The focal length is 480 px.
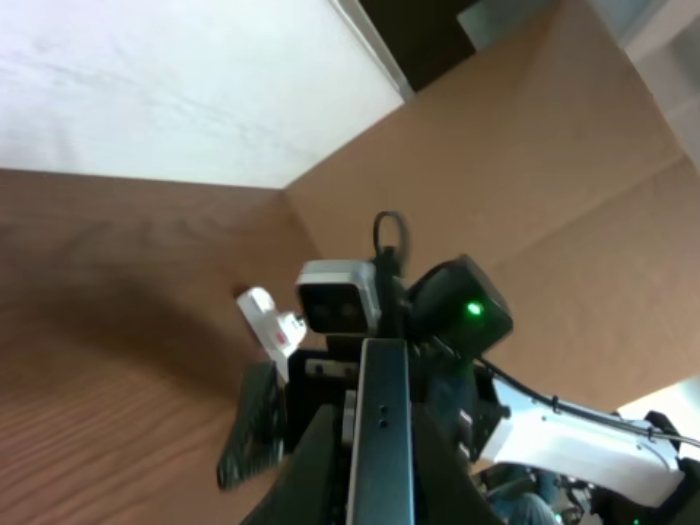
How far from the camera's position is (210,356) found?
0.614 m

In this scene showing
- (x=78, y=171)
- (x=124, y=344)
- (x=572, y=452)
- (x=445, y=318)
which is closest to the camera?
(x=445, y=318)

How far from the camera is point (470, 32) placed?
99.7 centimetres

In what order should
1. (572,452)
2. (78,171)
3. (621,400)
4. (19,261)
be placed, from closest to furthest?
(572,452) < (19,261) < (78,171) < (621,400)

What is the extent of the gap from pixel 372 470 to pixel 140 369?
1.619ft

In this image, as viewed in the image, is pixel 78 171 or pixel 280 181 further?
pixel 280 181

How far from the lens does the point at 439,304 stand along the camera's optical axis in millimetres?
352

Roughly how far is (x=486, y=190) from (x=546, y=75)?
25.7 centimetres

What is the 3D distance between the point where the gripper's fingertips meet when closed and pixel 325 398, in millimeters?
231

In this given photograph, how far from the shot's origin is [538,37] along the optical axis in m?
0.932

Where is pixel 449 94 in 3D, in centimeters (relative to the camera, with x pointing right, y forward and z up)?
(21.5, 100.3, 36.1)

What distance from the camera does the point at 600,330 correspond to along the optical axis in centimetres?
95.9

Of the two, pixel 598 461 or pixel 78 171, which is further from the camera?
pixel 78 171

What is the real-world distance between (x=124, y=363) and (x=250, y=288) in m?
0.311

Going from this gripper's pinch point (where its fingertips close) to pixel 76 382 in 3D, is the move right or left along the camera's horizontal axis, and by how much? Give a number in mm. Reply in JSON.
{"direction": "left", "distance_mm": 249}

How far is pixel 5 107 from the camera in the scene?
0.420 metres

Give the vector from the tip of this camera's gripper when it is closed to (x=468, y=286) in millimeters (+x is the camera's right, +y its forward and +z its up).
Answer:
(83, 248, 16)

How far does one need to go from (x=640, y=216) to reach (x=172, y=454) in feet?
3.004

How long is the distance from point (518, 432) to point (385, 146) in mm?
790

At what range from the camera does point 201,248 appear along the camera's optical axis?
73.3 centimetres

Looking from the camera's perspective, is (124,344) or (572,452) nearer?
(572,452)

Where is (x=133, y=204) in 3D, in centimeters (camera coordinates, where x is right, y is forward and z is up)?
(-28.8, 64.7, 7.7)

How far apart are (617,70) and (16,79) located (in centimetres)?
96.2

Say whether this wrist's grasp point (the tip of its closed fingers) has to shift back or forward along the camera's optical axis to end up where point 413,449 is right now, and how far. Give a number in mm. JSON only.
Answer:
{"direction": "back", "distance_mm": 20}

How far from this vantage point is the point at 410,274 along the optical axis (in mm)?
1075

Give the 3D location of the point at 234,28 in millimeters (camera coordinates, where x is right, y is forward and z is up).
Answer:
(-117, 488, 238)

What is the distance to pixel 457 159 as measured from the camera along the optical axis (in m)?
1.012
